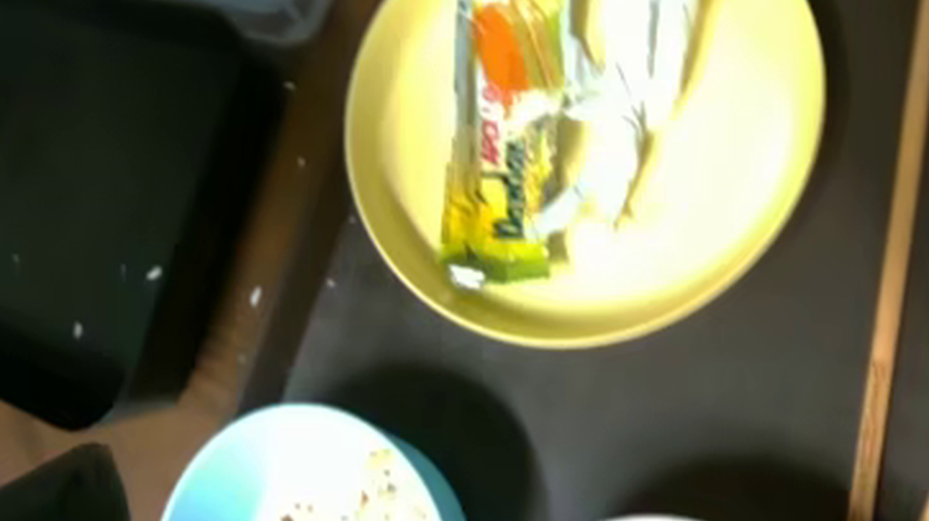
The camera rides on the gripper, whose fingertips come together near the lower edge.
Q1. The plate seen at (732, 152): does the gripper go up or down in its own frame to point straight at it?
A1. For pointing at the plate seen at (732, 152), the required vertical shift in the gripper's frame is down.

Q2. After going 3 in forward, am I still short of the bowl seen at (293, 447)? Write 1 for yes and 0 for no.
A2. 1

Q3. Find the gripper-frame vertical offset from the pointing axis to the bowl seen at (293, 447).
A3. The TCP, moving up or down in the gripper frame to center on the bowl seen at (293, 447), needs to go 5.6 in down.

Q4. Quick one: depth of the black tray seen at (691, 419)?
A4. Close to 11.5 in.

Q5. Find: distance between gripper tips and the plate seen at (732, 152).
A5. 9.1 in from the fingertips.

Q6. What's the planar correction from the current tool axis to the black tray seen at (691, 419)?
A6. Move the gripper 2.4 in right and 4.6 in down.

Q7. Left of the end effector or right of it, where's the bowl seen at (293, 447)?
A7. Confirmed: left.

